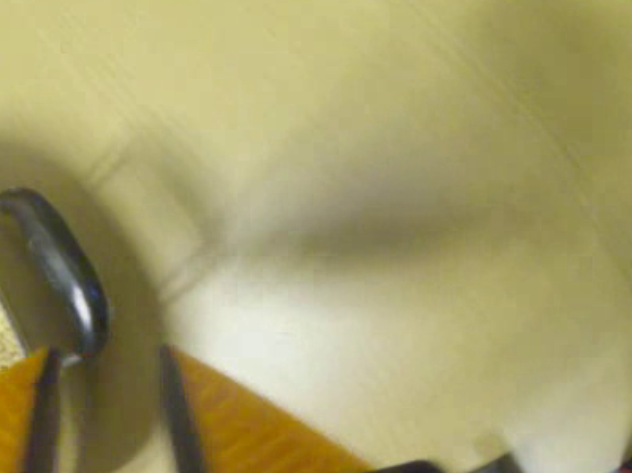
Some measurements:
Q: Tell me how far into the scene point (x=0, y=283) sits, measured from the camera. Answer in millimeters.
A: 151
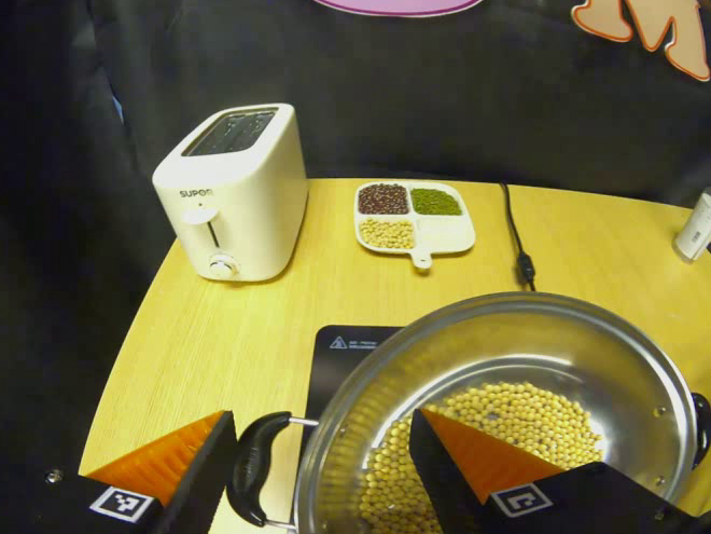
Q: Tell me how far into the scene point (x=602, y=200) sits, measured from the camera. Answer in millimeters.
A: 593
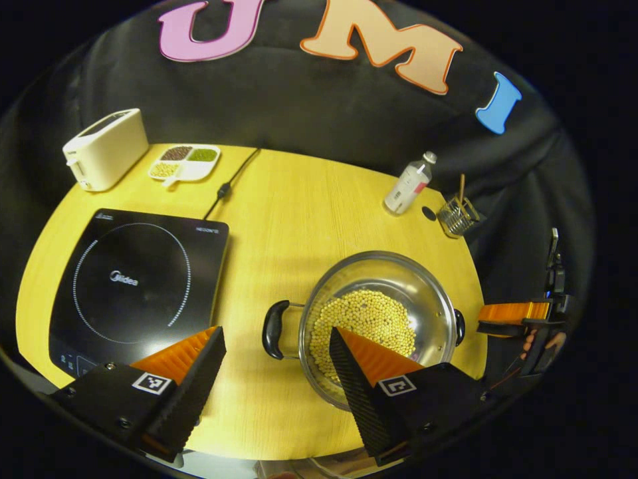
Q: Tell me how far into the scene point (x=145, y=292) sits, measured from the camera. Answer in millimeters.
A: 185
